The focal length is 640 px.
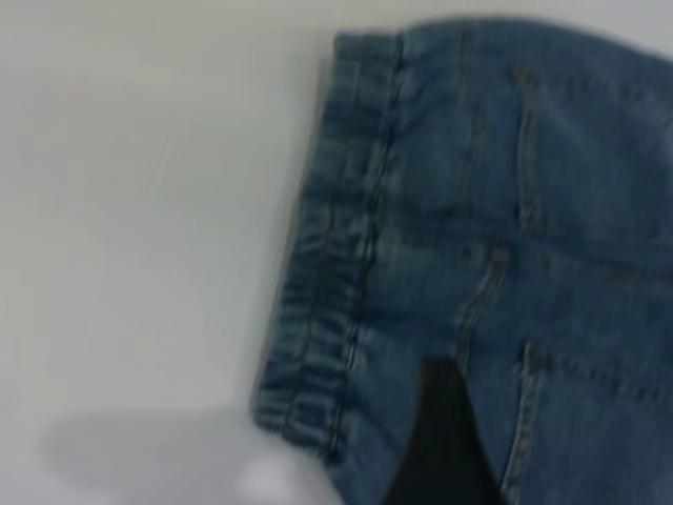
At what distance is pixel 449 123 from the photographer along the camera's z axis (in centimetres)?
38.4

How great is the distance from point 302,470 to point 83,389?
112mm

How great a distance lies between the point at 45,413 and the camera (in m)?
0.300

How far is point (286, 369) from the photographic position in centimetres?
31.7

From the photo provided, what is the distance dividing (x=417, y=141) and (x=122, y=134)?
0.537ft

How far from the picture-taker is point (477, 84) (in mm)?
401

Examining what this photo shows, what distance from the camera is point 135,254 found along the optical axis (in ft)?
1.083

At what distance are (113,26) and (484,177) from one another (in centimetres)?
22.9

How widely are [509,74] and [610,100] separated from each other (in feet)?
0.248

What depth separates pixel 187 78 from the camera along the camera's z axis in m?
0.367

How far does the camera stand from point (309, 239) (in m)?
0.338

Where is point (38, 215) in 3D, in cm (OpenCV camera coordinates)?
(-15.2, -2.2, 32.5)

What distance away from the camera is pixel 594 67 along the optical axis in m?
0.435

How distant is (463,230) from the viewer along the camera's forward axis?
0.357m

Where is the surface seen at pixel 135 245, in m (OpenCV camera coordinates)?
(-0.107, -0.007, 0.332)

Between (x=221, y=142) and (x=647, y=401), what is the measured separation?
28.2 cm

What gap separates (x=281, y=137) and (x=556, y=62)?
0.194m

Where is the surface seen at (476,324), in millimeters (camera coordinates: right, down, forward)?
(73, 36, 352)
